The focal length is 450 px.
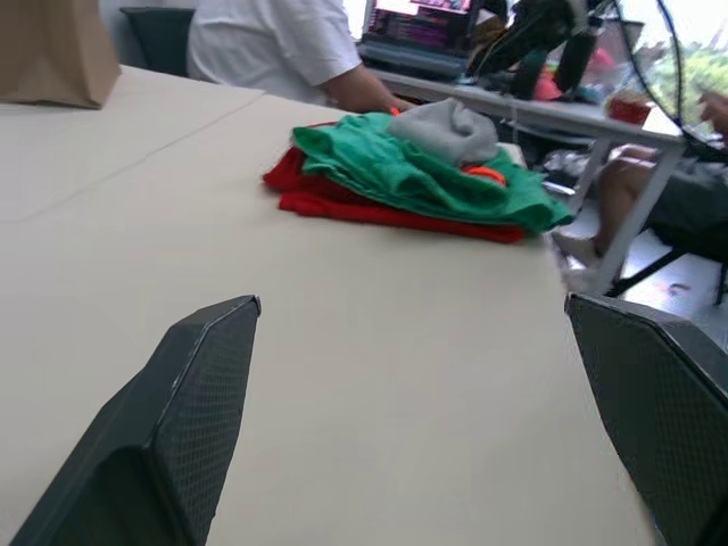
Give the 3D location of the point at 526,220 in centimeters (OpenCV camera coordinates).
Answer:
(14.1, -4.4, 38.8)

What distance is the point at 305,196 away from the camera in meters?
0.387

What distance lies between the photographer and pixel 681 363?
0.214ft

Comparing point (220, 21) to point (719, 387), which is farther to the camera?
point (220, 21)

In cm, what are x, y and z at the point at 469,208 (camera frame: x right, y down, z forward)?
(9.1, -5.4, 38.9)

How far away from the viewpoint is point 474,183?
15.78 inches

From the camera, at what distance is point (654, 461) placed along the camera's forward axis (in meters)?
0.071

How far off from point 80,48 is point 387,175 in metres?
0.393

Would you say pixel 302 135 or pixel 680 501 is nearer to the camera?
pixel 680 501

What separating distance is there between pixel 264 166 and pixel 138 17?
24.62 inches

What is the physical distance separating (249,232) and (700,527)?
0.311 metres

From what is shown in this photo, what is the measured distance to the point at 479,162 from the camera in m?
0.474

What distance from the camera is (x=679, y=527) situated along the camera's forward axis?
6.6 centimetres

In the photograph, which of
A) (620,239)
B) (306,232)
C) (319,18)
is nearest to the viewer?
(306,232)

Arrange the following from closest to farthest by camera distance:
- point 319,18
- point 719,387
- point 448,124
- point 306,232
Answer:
1. point 719,387
2. point 306,232
3. point 448,124
4. point 319,18

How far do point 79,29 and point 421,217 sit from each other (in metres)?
0.439

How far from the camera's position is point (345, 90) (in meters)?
0.952

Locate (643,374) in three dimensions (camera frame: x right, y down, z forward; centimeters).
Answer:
(4.7, 1.7, 7.4)

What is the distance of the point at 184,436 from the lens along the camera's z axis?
0.062 meters

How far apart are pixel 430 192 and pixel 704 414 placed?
334 millimetres

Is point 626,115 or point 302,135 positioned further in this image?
point 626,115

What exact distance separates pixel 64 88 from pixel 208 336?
58.3 centimetres

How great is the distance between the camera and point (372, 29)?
1330 millimetres
